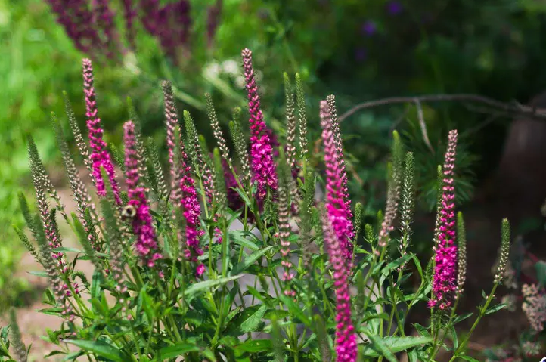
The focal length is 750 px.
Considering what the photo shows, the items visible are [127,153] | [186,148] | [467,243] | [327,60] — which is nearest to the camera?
[127,153]

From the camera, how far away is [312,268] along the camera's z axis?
1770 mm

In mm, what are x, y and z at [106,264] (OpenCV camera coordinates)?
(-446, 225, 1991)

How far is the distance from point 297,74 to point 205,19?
3.84 metres

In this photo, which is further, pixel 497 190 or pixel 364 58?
pixel 364 58

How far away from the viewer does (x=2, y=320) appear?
3.41 meters

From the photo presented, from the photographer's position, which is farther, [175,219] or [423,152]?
[423,152]

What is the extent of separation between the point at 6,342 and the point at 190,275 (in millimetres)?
516

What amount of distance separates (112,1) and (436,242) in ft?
11.1

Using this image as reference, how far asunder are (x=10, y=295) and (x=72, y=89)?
2.03 meters

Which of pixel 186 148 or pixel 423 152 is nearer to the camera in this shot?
pixel 186 148

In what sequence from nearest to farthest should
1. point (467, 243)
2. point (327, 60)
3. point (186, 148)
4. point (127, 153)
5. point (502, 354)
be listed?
point (127, 153) < point (186, 148) < point (502, 354) < point (467, 243) < point (327, 60)

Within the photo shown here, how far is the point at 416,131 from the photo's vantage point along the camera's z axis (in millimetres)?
2968

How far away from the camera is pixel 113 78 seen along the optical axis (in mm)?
5155

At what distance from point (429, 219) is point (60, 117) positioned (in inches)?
106

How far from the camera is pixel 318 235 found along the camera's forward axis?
1807 millimetres

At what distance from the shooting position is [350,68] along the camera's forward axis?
16.4ft

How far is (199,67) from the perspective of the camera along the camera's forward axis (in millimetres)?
4455

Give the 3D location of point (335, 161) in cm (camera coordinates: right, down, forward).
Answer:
(14, -4, 164)

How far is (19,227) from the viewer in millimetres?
2021

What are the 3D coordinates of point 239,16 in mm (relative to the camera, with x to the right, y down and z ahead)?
(-268, -1312, 5968)

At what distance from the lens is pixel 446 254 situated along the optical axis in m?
1.83

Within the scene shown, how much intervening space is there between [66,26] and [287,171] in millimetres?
2167
